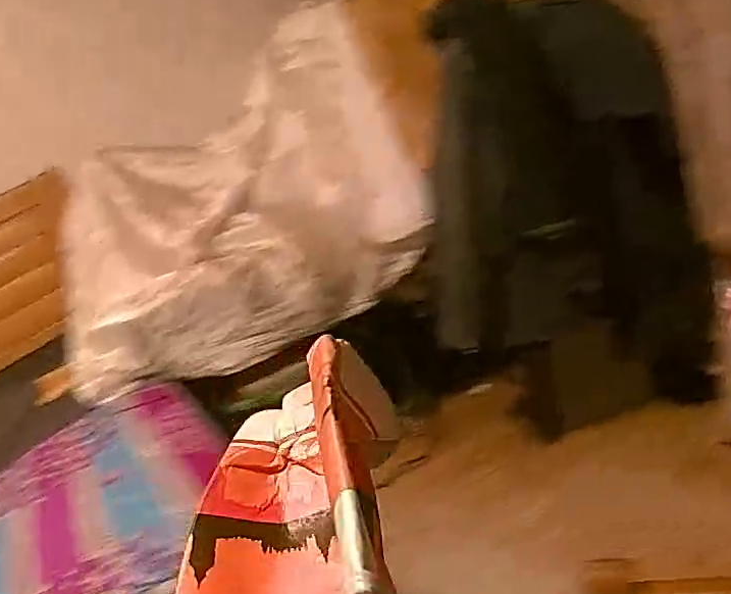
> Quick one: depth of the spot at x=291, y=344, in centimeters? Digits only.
146.3
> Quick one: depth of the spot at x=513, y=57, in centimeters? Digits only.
109.0
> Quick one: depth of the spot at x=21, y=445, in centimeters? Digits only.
112.8
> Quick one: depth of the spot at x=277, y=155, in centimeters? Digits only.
172.4
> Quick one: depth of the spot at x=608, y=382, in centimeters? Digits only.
147.9
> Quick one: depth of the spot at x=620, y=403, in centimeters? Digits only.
149.3
